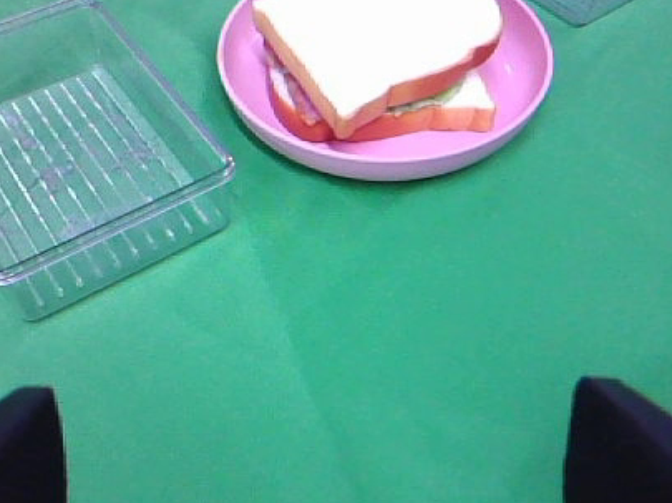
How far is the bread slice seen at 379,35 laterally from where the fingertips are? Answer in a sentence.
The horizontal offset in the image from the tool tip to the bread slice seen at 379,35 is 46 millimetres to the right.

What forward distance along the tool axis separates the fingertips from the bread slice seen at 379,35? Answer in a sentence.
Along the tool axis, the bread slice seen at 379,35 sits beyond the tool tip by 403 millimetres.

